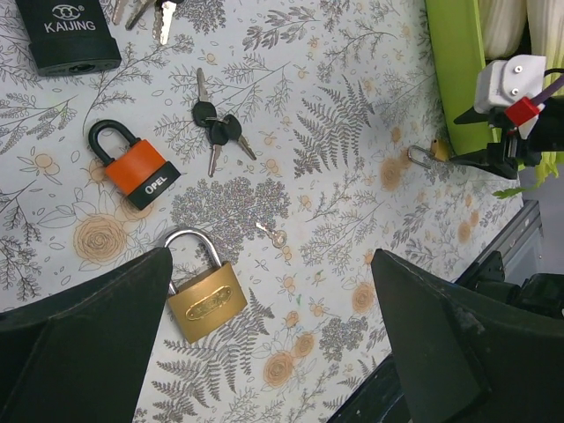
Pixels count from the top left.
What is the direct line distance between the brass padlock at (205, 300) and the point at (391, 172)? 30.7 cm.
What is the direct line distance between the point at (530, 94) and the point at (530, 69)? 2.1 cm.
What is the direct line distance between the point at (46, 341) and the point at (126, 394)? 4.8 cm.
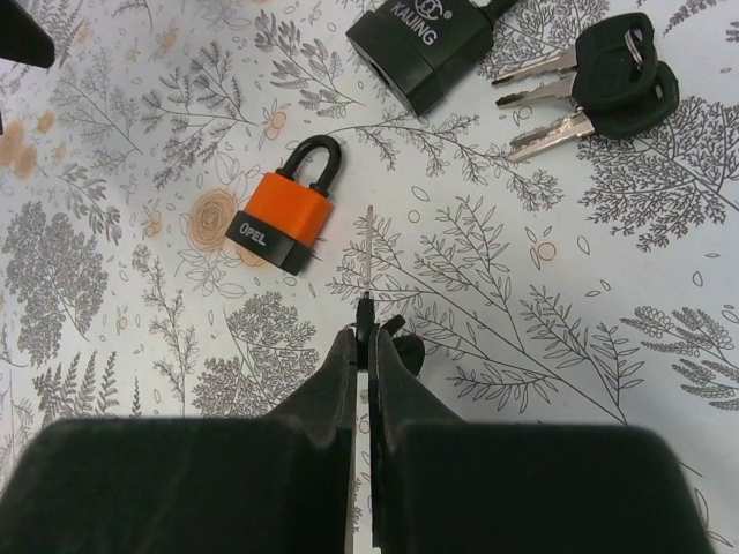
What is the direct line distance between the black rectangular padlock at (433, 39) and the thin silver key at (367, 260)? 10.3 cm.
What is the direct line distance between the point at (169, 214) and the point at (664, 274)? 27.3 cm.
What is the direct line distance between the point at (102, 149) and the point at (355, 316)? 25.7 cm.
